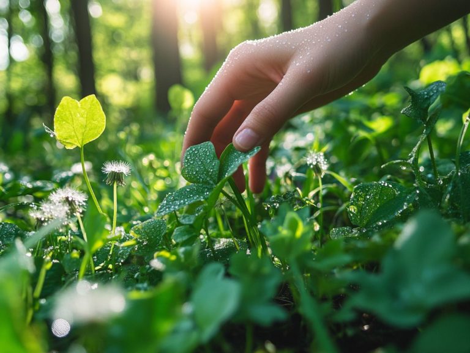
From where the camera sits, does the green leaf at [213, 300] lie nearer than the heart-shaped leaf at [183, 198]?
Yes
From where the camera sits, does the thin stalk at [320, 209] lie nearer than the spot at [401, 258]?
No
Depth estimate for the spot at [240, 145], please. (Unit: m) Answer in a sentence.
The spot at [240, 145] is at a depth of 0.41 m.
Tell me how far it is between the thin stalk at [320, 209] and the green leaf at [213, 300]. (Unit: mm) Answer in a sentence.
From the thin stalk at [320, 209] to the green leaf at [213, 300] it is 172 mm.
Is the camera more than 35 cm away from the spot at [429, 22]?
Yes
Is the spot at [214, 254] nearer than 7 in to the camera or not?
No
